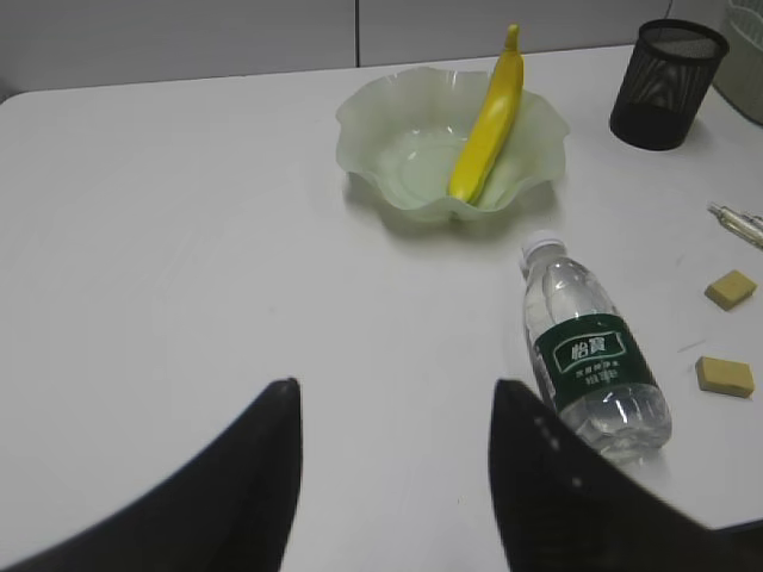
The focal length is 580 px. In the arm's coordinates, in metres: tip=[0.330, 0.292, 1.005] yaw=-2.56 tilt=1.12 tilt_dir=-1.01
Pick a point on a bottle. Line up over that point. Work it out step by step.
Bottle: at (589, 364)
Going straight down, the gripper lands: below the image
Gap right in the image ≈ 0.134 m
Gap up in the image ≈ 0.147 m
Image right, in the arm's axes = (cos(yaw), sin(yaw)) = (cos(-2.56), sin(-2.56)) = (-0.836, -0.549)
Image up, in the arm's axes = (-sin(yaw), cos(yaw)) = (0.549, -0.836)
Move = gap right · image right + gap up · image up = 0.134 · (-0.836, -0.549) + 0.147 · (0.549, -0.836) = (-0.031, -0.196) m
Goal = tip + move = (0.330, 0.292) + (-0.031, -0.196) = (0.299, 0.096) m
Distance to move = √((-0.031)² + (-0.196)²) = 0.198 m
Lined up to begin with (within 0.02 m)? 0.198 ≥ 0.02, so no
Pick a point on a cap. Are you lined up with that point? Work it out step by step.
Cap: at (541, 238)
Going straight down, the gripper lands: below the image
Gap right in the image ≈ 0.129 m
Gap up in the image ≈ 0.269 m
Image right, in the arm's axes = (cos(yaw), sin(yaw)) = (cos(-2.56), sin(-2.56)) = (-0.836, -0.549)
Image up, in the arm's axes = (-sin(yaw), cos(yaw)) = (0.549, -0.836)
Move = gap right · image right + gap up · image up = 0.129 · (-0.836, -0.549) + 0.269 · (0.549, -0.836) = (0.040, -0.296) m
Goal = tip + move = (0.330, 0.292) + (0.040, -0.296) = (0.370, -0.004) m
Distance to move = √(0.040² + (-0.296)²) = 0.299 m
Lined up (within 0.02 m)? 0.299 ≥ 0.02, so no
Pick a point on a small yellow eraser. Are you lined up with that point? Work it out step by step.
Small yellow eraser: at (719, 375)
Going straight down, the gripper lands: below the image
Gap right in the image ≈ 0.237 m
Gap up in the image ≈ 0.165 m
Image right, in the arm's axes = (cos(yaw), sin(yaw)) = (cos(-2.56), sin(-2.56)) = (-0.836, -0.549)
Image up, in the arm's axes = (-sin(yaw), cos(yaw)) = (0.549, -0.836)
Move = gap right · image right + gap up · image up = 0.237 · (-0.836, -0.549) + 0.165 · (0.549, -0.836) = (-0.108, -0.268) m
Goal = tip + move = (0.330, 0.292) + (-0.108, -0.268) = (0.222, 0.024) m
Distance to move = √((-0.108)² + (-0.268)²) = 0.289 m
Lined up (within 0.02 m)? 0.289 ≥ 0.02, so no
